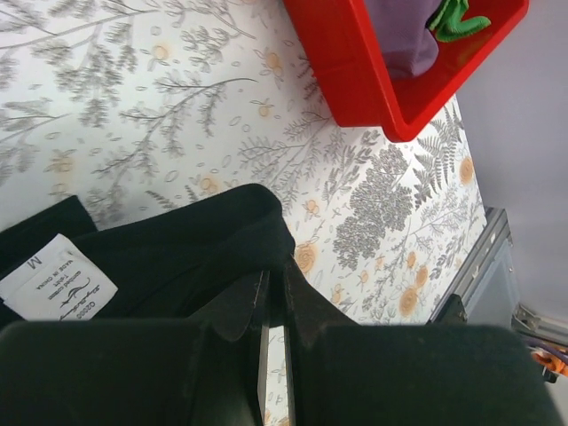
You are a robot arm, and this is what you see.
Q: How far back from the lens is pixel (x=398, y=199) (mm)? Digits only.
A: 415
Q: what is distance of pixel (x=277, y=333) to the camera
Give it in mm. Digits only.
A: 321
Q: Work out how far pixel (x=21, y=283) is from the camera's viewpoint. Give it in mm. Digits only.
A: 178
Q: Give me the range from the camera to pixel (x=506, y=113). Give it in mm. Digits only.
A: 487
Q: Of pixel (x=460, y=207) and pixel (x=240, y=393), which one is farther from the camera?
A: pixel (x=460, y=207)
